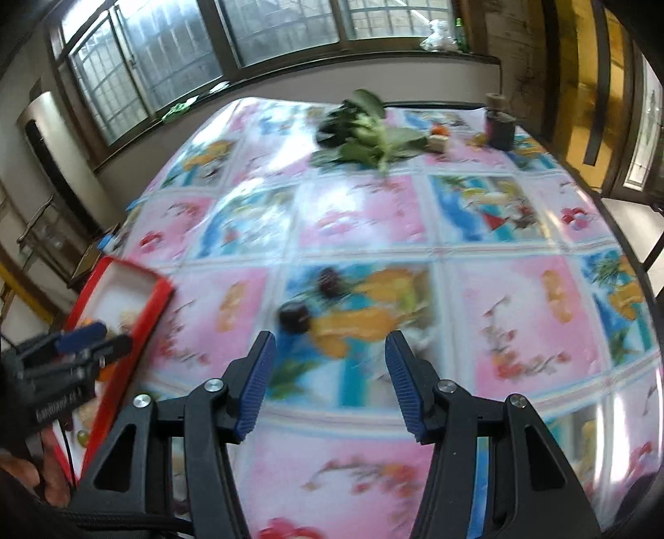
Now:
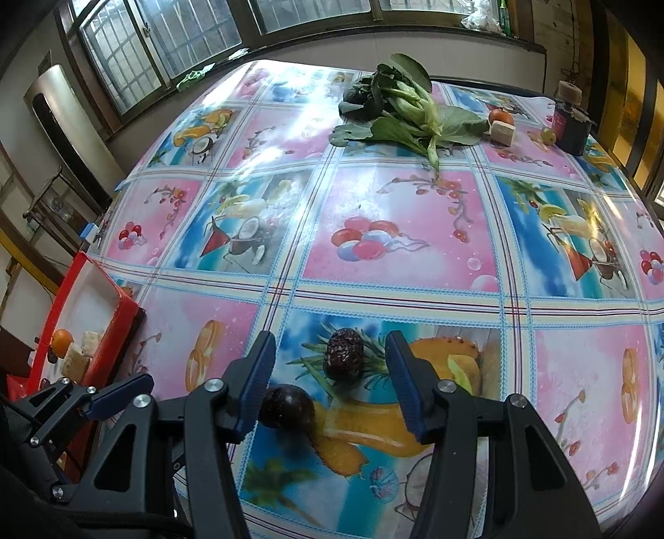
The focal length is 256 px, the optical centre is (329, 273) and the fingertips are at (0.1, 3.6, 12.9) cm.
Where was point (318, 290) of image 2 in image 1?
[309, 254]
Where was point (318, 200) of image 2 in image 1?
[304, 203]
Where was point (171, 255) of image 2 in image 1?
[194, 250]
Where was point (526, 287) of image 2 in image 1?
[448, 237]
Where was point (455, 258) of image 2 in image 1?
[397, 226]
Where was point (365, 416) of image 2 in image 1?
[346, 318]
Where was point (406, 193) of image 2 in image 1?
[364, 193]
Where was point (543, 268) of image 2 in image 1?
[462, 225]
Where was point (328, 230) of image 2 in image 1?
[313, 220]
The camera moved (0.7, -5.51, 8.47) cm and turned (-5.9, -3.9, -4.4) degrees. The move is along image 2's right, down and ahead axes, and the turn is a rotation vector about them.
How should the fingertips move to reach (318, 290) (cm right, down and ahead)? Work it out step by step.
Same point in image 1: (309, 254)
Lens distortion: small
Corrected for the turn = (309, 254) rotated by (5.9, 3.9, 4.4) degrees = (329, 226)
Disparity in y = 226 - 290 = -64 px
Pixels from centre = 226 - 273 = -47 px
Depth = (focal length * move down - pixels from centre * move ahead) / disparity = (256 * (-5.51) - (-47) * 8.47) / (-64) = (-1410.56 - (-398.09)) / (-64) = -1012.47 / (-64) = 15.8 cm
Right of the camera = (x - centre x) * depth / focal length = (318 - 329) * 15.8 / 256 = -0.7 cm
Down from the camera = (y - centre y) * depth / focal length = (290 - 273) * 15.8 / 256 = 1.0 cm
Offset = (right, down, depth) - fingertips = (-0.7, 1.0, 15.8) - (0.1, 3.6, 12.9) = (-0.8, -2.6, 2.9) cm
Would the fingertips close on that exact spot? no
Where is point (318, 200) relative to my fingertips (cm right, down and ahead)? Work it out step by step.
Same point in image 1: (304, 203)
Lens distortion: small
Corrected for the turn = (304, 203) rotated by (5.9, 3.9, 4.4) degrees = (328, 173)
Disparity in y = 173 - 200 = -27 px
Pixels from centre = 173 - 273 = -100 px
Depth = (focal length * move down - pixels from centre * move ahead) / disparity = (256 * (-5.51) - (-100) * 8.47) / (-27) = (-1410.56 - (-847)) / (-27) = -563.56 / (-27) = 20.9 cm
Right of the camera ≈ -0.9 cm
Down from the camera ≈ -6.2 cm
Offset = (right, down, depth) - fingertips = (-0.9, -6.2, 20.9) - (0.1, 3.6, 12.9) = (-1.0, -9.8, 8.0) cm
Would the fingertips close on that exact spot? no
